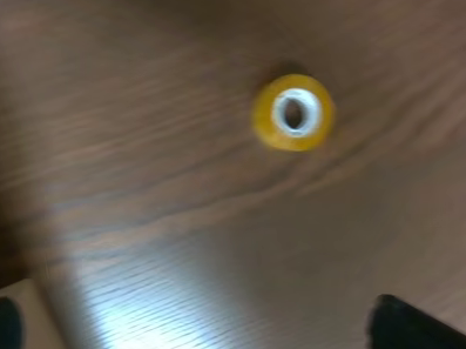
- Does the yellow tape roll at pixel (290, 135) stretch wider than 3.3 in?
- No
